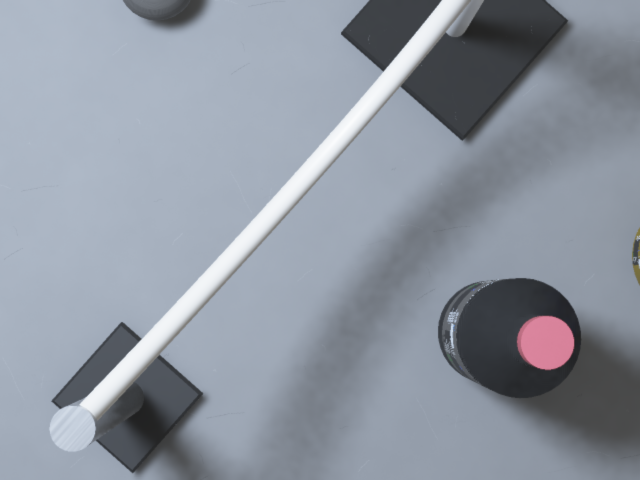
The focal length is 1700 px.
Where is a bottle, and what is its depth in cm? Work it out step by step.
Position in the image: (510, 336)
Opposite edges: (509, 279), (509, 396)
Size in pixels = 396 - 279 = 117 px
Real size ≈ 7.3 cm
Distance = focal length × real size / size in pixels = 1700 × 7.3 / 117 = 106.1 cm
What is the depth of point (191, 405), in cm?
124.2
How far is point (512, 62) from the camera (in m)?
1.25
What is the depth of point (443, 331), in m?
1.21
